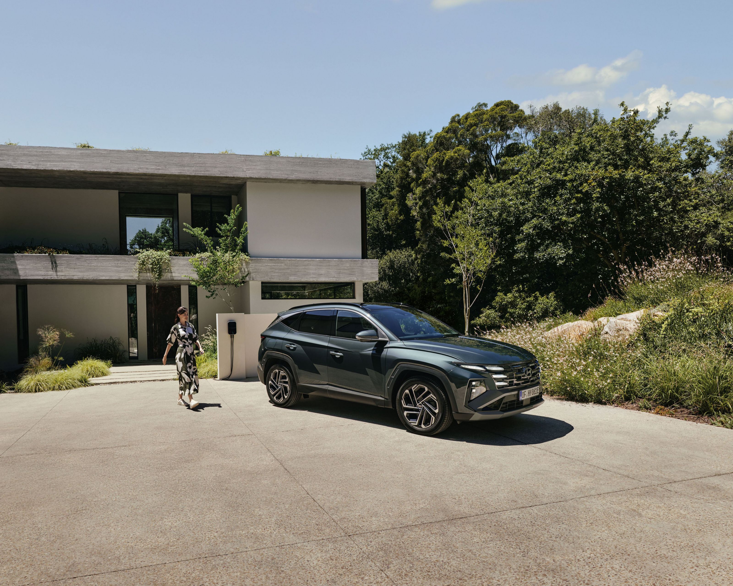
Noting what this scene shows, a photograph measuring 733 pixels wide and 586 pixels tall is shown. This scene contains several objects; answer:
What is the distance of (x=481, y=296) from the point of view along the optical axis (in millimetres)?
33188

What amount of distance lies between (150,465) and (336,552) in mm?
3277

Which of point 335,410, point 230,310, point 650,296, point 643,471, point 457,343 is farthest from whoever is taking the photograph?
point 230,310

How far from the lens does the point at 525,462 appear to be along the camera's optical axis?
19.4 ft

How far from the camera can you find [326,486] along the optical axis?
5.23 meters

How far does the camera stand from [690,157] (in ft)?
76.3

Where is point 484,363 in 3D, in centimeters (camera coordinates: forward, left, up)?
(685, -149, -90)

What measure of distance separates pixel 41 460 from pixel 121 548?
3.33 m

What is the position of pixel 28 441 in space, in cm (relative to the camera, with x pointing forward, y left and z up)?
(755, 473, -208)

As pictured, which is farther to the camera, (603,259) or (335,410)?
(603,259)

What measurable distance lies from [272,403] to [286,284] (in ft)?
26.5

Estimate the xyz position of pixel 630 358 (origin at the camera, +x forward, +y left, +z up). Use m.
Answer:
(9.77, -4.77, -1.19)

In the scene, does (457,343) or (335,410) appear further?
(335,410)

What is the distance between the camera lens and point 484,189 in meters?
28.6

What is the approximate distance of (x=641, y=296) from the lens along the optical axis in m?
13.3

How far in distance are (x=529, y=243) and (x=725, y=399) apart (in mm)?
17438

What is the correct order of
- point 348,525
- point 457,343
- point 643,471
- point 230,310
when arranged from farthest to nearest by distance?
point 230,310
point 457,343
point 643,471
point 348,525

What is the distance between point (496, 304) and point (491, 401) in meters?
21.9

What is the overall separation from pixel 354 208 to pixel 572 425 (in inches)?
477

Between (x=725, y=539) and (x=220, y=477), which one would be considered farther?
(x=220, y=477)

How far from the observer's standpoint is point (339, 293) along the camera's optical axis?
1825 cm

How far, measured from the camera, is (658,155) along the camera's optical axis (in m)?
23.1

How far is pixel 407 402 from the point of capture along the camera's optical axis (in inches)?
292
